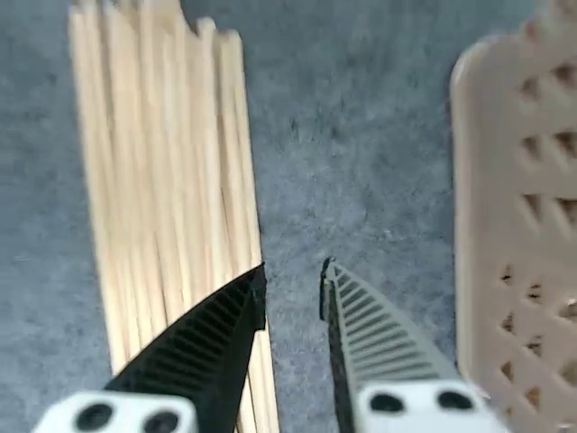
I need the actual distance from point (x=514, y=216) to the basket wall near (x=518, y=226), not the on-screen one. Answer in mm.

4 millimetres.

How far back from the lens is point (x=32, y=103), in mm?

165 millimetres.

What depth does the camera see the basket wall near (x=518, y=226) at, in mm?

121 millimetres.

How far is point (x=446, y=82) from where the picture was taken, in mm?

158 millimetres.

